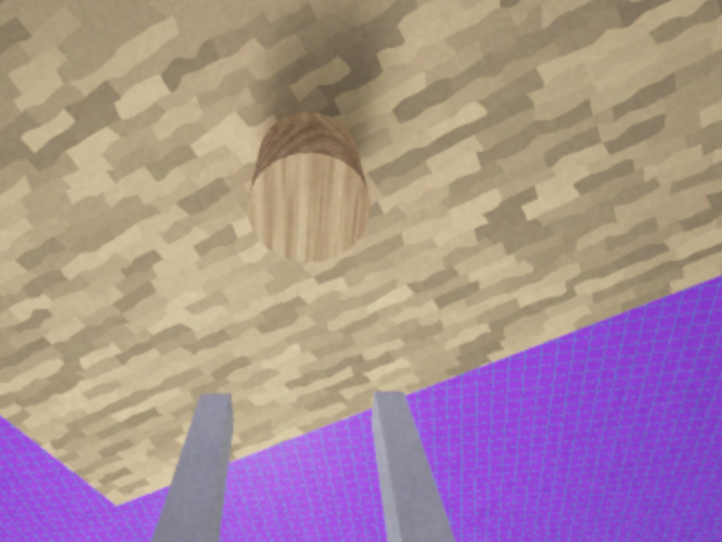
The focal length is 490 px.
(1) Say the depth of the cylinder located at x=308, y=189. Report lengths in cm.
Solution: 22.8 cm
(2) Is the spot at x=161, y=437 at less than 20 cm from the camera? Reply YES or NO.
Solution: NO
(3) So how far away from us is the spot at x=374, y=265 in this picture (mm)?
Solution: 336 mm
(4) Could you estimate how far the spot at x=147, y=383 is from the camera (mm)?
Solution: 380 mm
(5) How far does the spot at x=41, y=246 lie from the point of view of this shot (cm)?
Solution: 30.1 cm
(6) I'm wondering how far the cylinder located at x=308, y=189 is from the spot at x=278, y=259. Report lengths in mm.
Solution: 107 mm
